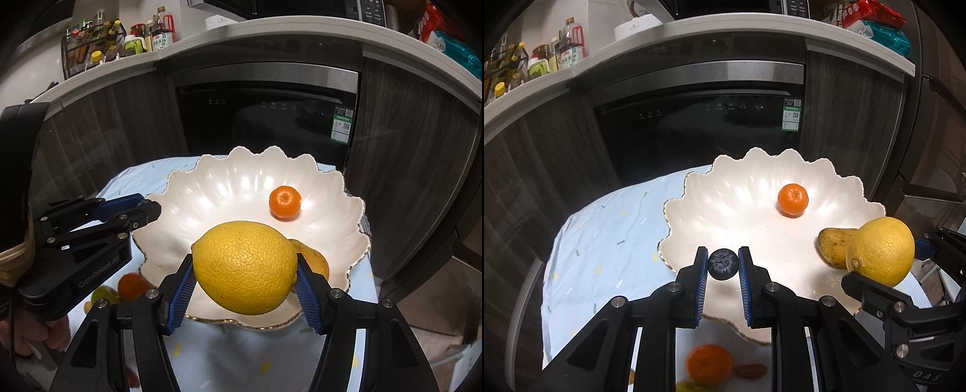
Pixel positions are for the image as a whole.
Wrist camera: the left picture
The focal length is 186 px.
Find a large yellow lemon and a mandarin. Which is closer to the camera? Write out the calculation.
Large yellow lemon: pixel (244, 267), depth ≈ 8.1 cm
Mandarin: pixel (284, 202), depth ≈ 25.3 cm
Depths: 8.1 < 25.3
Closer: large yellow lemon
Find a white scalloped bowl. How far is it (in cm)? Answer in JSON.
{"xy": [211, 193], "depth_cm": 30.7}
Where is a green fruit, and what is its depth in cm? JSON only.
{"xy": [103, 294], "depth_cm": 15.7}
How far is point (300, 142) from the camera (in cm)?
44.6
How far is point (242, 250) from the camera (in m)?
0.085
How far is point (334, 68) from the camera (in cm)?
27.0
